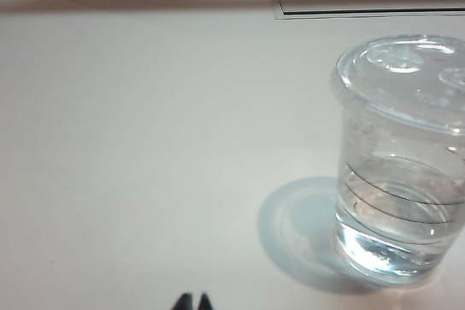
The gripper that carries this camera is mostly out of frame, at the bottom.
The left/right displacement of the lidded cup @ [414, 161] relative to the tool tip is 3.5 in to the right.
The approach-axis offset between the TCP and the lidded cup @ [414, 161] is 3.3 in.
